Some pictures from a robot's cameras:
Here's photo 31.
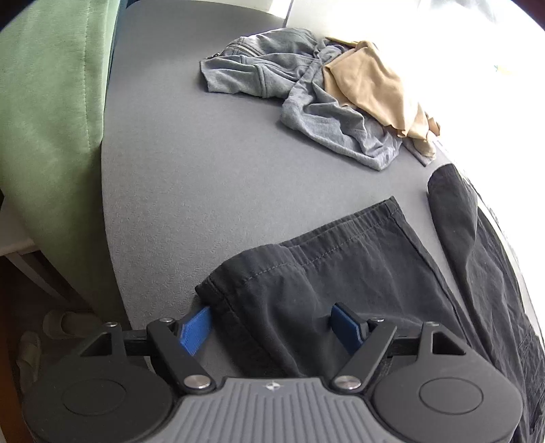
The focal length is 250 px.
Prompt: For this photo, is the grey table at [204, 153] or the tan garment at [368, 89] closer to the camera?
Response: The grey table

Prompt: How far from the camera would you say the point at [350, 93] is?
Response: 33.9 centimetres

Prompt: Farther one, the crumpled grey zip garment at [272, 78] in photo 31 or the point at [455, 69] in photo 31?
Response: The point at [455, 69] in photo 31

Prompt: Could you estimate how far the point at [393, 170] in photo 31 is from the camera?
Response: 35.5 centimetres

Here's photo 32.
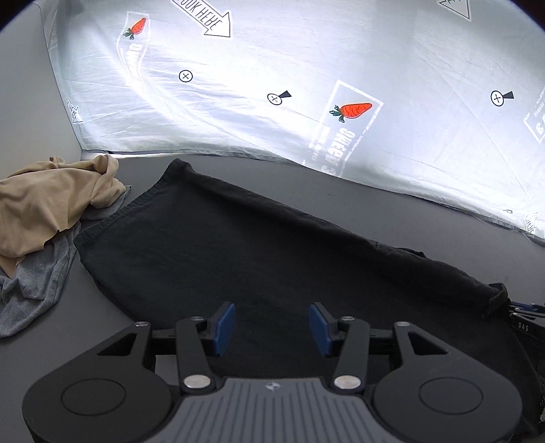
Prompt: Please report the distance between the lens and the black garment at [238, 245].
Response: 33.7 centimetres

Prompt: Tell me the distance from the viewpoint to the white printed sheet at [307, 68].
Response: 34.4 centimetres

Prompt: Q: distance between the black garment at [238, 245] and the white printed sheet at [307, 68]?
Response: 31.3 centimetres

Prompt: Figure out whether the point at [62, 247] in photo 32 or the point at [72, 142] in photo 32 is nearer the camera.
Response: The point at [62, 247] in photo 32

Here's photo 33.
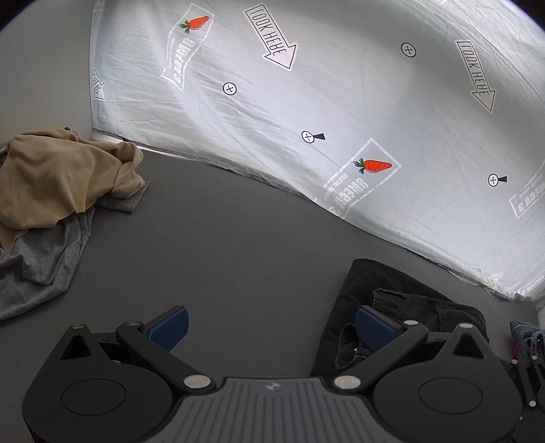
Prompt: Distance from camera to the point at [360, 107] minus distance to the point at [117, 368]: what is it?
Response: 34.0 centimetres

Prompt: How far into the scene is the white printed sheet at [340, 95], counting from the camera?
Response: 39.6 centimetres

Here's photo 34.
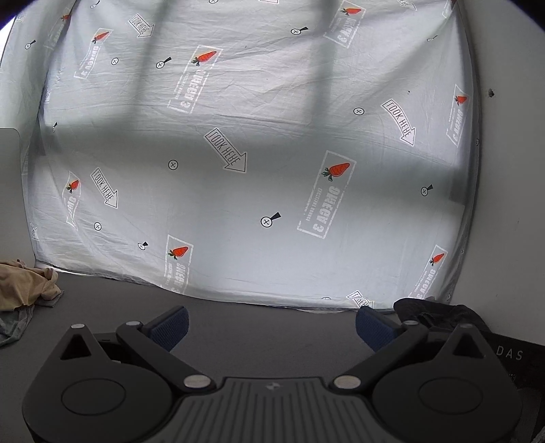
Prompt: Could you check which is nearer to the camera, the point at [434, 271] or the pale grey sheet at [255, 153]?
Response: The pale grey sheet at [255, 153]

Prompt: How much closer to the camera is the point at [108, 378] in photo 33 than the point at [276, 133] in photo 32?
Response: 41.8 centimetres

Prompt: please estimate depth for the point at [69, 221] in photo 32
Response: 34.0 centimetres

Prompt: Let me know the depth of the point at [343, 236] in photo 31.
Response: 23.0 centimetres

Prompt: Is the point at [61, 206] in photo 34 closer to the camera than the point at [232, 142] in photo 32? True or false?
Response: False

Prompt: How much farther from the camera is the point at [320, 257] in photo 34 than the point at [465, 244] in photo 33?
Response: 20.9 centimetres

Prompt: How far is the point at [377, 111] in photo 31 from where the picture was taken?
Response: 34.6 centimetres

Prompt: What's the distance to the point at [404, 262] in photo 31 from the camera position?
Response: 24.4 centimetres

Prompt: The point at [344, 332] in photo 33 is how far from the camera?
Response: 32.9 centimetres

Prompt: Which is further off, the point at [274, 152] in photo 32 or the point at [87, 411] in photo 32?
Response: The point at [274, 152] in photo 32

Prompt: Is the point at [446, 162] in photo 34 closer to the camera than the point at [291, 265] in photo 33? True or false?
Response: False

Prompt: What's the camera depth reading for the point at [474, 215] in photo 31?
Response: 31.9 centimetres

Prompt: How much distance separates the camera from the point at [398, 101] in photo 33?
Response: 36.8 centimetres

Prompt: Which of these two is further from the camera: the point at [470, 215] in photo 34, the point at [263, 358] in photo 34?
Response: The point at [470, 215] in photo 34

